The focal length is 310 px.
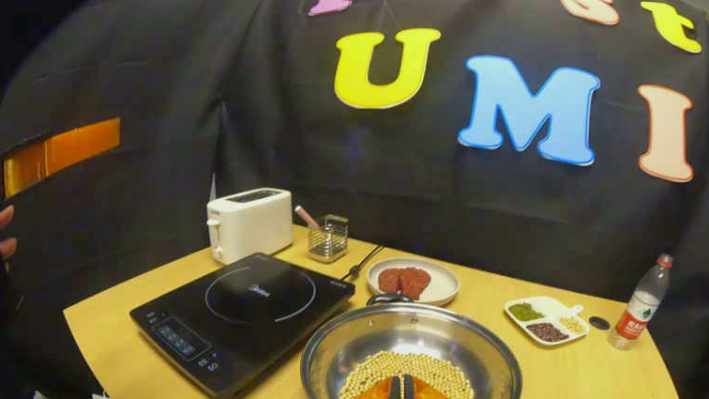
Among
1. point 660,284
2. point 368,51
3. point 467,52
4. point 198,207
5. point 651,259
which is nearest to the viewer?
point 660,284

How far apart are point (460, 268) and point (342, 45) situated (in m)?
0.860

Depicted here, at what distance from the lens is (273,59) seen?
1.022 meters

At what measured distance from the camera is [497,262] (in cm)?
72.2

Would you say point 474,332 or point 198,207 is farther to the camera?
point 198,207

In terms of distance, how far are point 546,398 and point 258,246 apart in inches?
27.21

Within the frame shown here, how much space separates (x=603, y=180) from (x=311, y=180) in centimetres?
86.5

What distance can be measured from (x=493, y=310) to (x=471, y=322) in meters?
0.208

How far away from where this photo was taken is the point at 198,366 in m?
0.272

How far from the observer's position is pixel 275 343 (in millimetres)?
340

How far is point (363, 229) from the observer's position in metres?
0.926

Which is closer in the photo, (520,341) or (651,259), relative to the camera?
(520,341)

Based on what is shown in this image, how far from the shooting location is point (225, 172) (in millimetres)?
1204

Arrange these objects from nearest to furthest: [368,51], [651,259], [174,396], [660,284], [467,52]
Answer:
[174,396] < [660,284] < [651,259] < [467,52] < [368,51]

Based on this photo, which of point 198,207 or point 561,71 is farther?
point 198,207

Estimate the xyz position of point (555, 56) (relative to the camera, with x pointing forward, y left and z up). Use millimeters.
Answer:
(596, -499, 476)

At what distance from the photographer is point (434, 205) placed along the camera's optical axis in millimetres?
805

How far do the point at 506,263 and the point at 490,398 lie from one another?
52.5cm

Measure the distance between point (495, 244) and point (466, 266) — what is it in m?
0.110

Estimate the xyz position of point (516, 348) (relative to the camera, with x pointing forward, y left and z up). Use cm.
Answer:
(39.3, -27.0, -27.9)

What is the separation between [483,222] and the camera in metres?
0.739

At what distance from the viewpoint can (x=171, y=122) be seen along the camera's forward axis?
1.075m

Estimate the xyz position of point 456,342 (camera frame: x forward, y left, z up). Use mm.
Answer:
(365, -142, -229)
